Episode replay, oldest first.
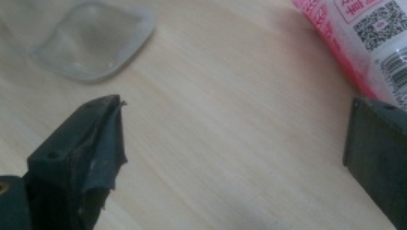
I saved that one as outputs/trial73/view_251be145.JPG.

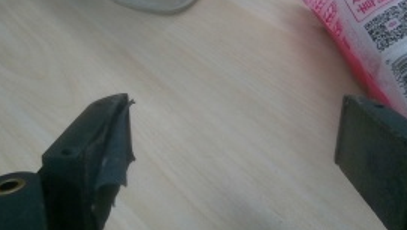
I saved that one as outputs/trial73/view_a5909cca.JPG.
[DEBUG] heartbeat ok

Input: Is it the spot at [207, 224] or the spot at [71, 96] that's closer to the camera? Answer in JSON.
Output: {"estimate": "spot at [207, 224]"}
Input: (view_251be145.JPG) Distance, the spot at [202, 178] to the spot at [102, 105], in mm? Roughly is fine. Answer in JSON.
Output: {"estimate_mm": 81}
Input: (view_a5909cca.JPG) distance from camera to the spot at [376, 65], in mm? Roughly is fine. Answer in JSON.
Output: {"estimate_mm": 150}
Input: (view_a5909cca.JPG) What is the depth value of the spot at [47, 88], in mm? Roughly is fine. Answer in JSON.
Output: {"estimate_mm": 188}
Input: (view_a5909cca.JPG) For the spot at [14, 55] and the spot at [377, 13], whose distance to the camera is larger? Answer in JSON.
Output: {"estimate": "spot at [14, 55]"}
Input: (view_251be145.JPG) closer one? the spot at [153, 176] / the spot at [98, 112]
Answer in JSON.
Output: {"estimate": "spot at [98, 112]"}
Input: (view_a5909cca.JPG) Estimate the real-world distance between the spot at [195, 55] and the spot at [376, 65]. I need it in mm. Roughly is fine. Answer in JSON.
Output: {"estimate_mm": 98}
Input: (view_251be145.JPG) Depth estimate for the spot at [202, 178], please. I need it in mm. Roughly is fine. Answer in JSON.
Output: {"estimate_mm": 158}
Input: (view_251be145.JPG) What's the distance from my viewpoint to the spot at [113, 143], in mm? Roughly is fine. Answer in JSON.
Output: {"estimate_mm": 90}
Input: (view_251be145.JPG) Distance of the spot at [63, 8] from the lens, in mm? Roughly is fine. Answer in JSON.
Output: {"estimate_mm": 236}
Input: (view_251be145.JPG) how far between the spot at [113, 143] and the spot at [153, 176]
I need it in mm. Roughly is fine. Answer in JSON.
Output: {"estimate_mm": 73}
